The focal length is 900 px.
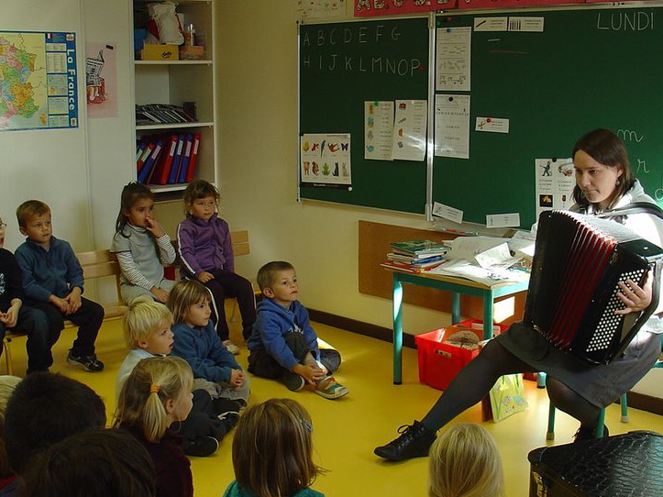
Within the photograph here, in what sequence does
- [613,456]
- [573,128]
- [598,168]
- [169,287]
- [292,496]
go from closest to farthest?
[292,496]
[613,456]
[598,168]
[573,128]
[169,287]

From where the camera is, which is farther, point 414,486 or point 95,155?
point 95,155

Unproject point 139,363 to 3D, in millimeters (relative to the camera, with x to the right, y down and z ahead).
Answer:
(-592, 356, 2780)

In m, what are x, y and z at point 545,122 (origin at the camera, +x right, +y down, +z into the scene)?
(1.03, -0.61, 4.31)

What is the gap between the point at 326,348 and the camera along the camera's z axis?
15.5ft

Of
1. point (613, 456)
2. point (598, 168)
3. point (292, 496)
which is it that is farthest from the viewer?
point (598, 168)

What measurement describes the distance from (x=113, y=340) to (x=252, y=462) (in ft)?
11.1

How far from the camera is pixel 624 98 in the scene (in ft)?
13.1

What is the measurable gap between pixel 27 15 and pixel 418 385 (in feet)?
10.1

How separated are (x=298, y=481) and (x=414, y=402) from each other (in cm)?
217

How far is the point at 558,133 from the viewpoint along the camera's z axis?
14.0 feet

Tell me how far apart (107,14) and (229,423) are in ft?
9.57

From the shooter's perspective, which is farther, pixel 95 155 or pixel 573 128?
pixel 95 155

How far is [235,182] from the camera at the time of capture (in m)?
6.18

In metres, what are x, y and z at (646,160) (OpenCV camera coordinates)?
(1.39, -0.39, 3.95)

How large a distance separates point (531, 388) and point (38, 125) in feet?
10.5

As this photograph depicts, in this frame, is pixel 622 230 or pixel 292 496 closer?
pixel 292 496

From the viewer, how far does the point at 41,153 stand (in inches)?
212

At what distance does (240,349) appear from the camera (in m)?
5.15

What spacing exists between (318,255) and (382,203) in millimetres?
682

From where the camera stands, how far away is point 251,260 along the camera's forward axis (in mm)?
6148

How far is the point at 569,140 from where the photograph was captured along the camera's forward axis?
4211 millimetres

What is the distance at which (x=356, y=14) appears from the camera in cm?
511
